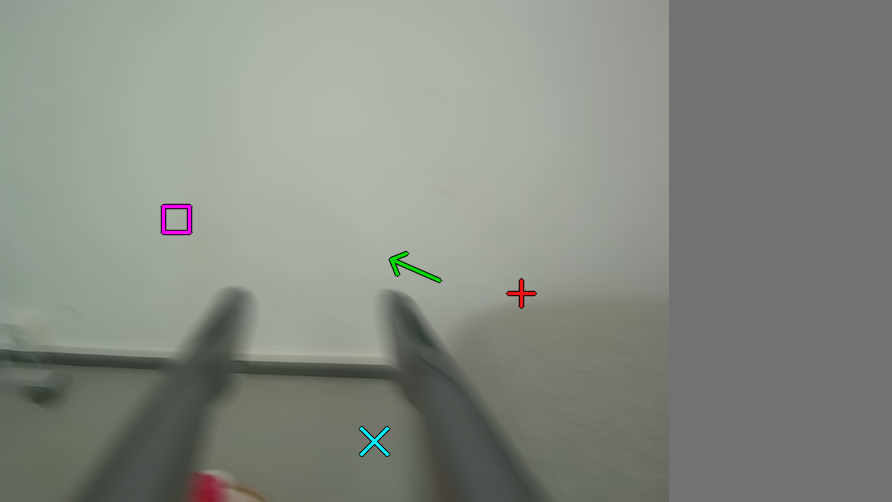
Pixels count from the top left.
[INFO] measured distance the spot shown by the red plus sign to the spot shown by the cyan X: 40.9 centimeters.
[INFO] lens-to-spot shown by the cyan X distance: 63.6 centimeters.
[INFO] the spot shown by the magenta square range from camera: 69.6 centimeters.
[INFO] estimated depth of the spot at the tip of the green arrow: 67.9 centimeters.
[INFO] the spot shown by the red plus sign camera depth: 67.1 centimeters.
